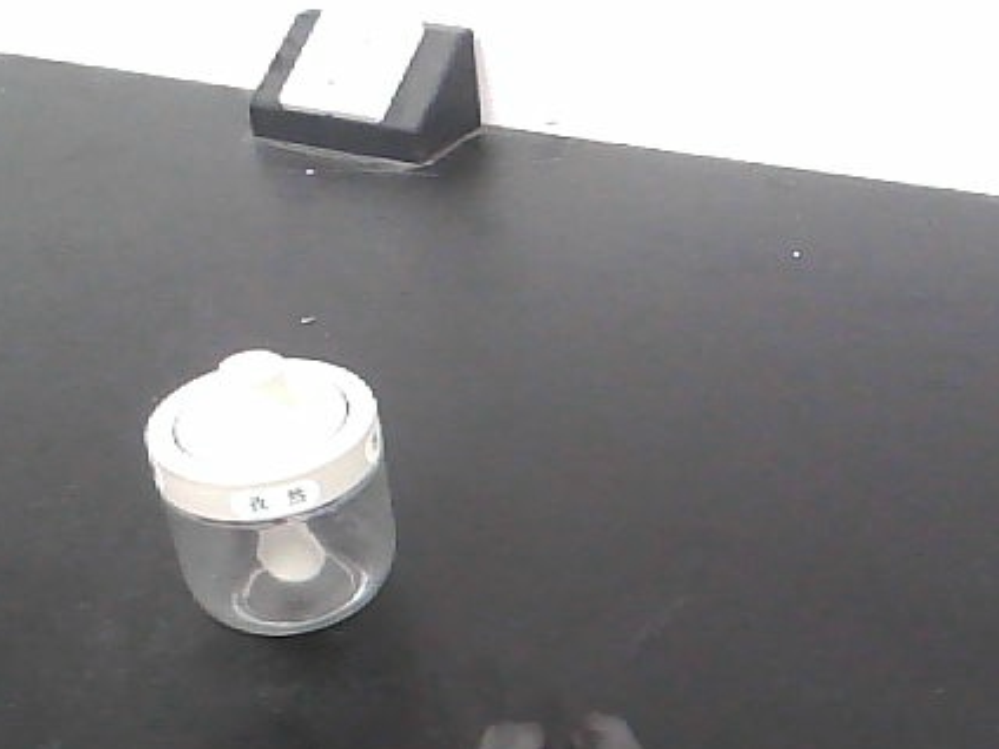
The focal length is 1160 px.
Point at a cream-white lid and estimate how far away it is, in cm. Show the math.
Location: (265, 436)
Edges: (147, 436), (380, 436)
Size in the image = 380 - 147 = 233 px
True size: about 8.0 cm
Distance from the camera = focal length * true size / size in the image = 1160 * 8.0 / 233 = 39.8 cm
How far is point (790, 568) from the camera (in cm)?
46.7
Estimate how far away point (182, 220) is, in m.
0.75
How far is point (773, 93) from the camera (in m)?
0.77
